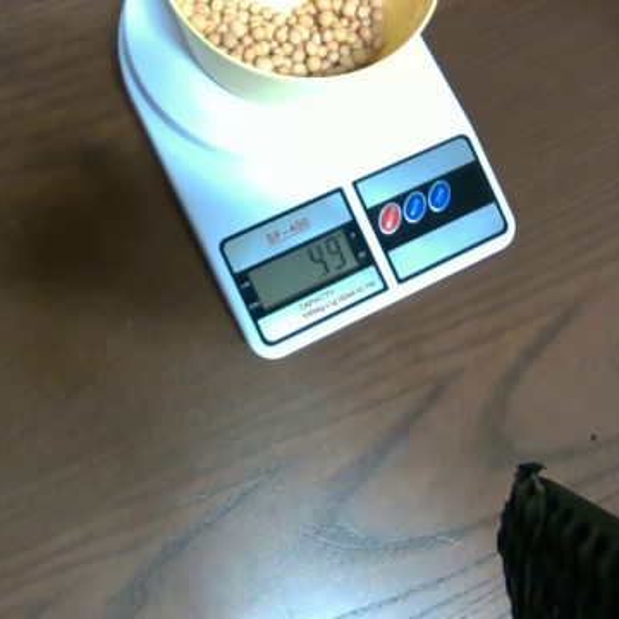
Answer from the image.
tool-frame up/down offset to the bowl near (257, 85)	up by 55 mm
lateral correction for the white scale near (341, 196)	right
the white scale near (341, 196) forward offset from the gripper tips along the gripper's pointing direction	199 mm
